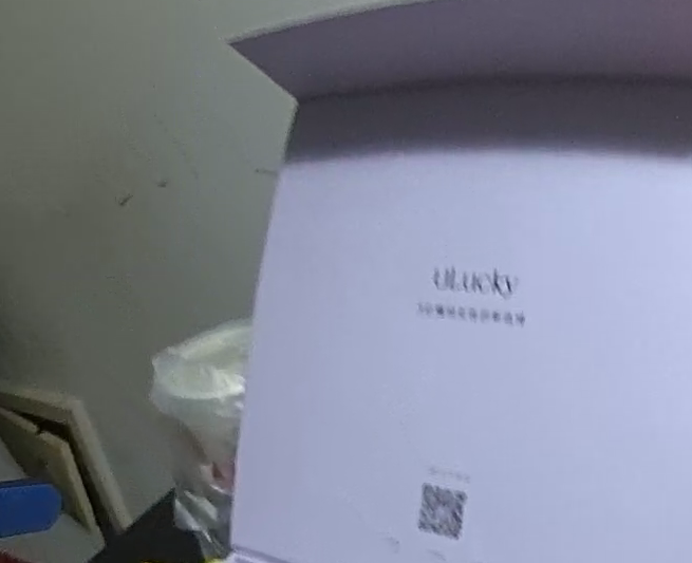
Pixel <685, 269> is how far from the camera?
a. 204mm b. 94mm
a
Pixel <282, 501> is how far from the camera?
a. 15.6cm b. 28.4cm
b
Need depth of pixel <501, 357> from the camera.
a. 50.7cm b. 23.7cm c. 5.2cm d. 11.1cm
b
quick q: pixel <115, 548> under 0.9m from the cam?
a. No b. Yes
b
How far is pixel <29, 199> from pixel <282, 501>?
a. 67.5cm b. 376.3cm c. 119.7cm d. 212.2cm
a
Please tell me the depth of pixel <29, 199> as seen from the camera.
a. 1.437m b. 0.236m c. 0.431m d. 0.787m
d
